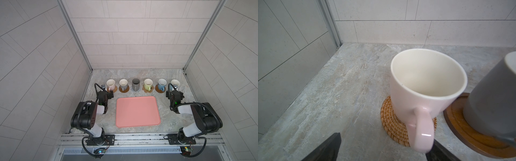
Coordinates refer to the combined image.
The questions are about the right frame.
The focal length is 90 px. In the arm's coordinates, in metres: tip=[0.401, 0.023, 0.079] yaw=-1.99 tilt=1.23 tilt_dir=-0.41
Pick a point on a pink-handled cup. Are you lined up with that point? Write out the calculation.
Pink-handled cup: pixel (425, 78)
Spot straight below the gripper: (384, 152)
Error right in the picture ≈ 0.069 m
Error up in the picture ≈ 0.074 m
Picture right, in the arm's axes = (cos(yaw), sin(yaw)) = (cos(-1.99), sin(-1.99)) = (-0.407, -0.913)
Picture up, in the arm's axes = (-sin(yaw), cos(yaw)) = (0.913, -0.407)
Move = error right × picture right + error up × picture up = 0.069 × (-0.407, -0.913) + 0.074 × (0.913, -0.407) = (0.039, -0.093) m
New position = tip + move = (0.401, 0.023) + (0.039, -0.093) = (0.440, -0.070) m
Distance to move = √(0.039² + (-0.093)²) = 0.101 m
Lined up (within 0.02 m)? 0.101 ≥ 0.02, so no
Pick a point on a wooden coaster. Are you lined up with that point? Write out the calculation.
Wooden coaster: pixel (460, 125)
Spot straight below the gripper: (384, 152)
Error right in the picture ≈ 0.138 m
Error up in the picture ≈ 0.033 m
Picture right, in the arm's axes = (cos(yaw), sin(yaw)) = (cos(-1.99), sin(-1.99)) = (-0.407, -0.913)
Picture up, in the arm's axes = (-sin(yaw), cos(yaw)) = (0.913, -0.407)
Move = error right × picture right + error up × picture up = 0.138 × (-0.407, -0.913) + 0.033 × (0.913, -0.407) = (-0.026, -0.139) m
New position = tip + move = (0.401, 0.023) + (-0.026, -0.139) = (0.375, -0.116) m
Distance to move = √((-0.026)² + (-0.139)²) = 0.141 m
Lined up (within 0.02 m)? 0.141 ≥ 0.02, so no
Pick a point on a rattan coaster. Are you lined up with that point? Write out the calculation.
Rattan coaster: pixel (390, 122)
Spot straight below the gripper: (384, 152)
Error right in the picture ≈ 0.014 m
Error up in the picture ≈ 0.044 m
Picture right, in the arm's axes = (cos(yaw), sin(yaw)) = (cos(-1.99), sin(-1.99)) = (-0.407, -0.913)
Picture up, in the arm's axes = (-sin(yaw), cos(yaw)) = (0.913, -0.407)
Move = error right × picture right + error up × picture up = 0.014 × (-0.407, -0.913) + 0.044 × (0.913, -0.407) = (0.034, -0.031) m
New position = tip + move = (0.401, 0.023) + (0.034, -0.031) = (0.435, -0.008) m
Distance to move = √(0.034² + (-0.031)²) = 0.046 m
Lined up (within 0.02 m)? 0.046 ≥ 0.02, so no
